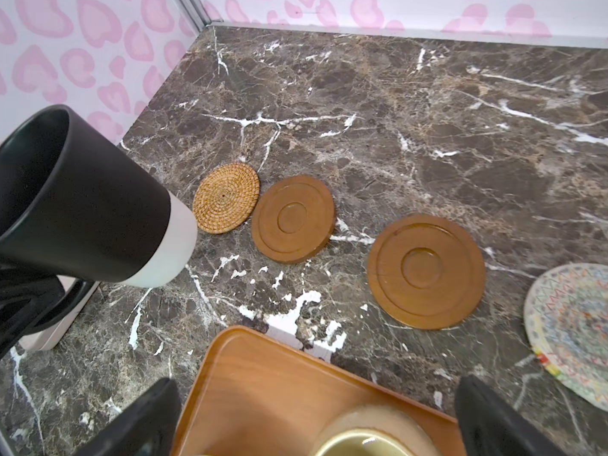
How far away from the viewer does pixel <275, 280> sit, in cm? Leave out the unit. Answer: 34.2
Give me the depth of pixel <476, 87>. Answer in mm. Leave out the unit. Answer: 351
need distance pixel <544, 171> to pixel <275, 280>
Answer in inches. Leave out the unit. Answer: 12.0
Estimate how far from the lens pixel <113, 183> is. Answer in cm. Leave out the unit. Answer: 16.9
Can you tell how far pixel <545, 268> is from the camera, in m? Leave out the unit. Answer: 0.255
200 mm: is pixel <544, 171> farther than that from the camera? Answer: Yes.
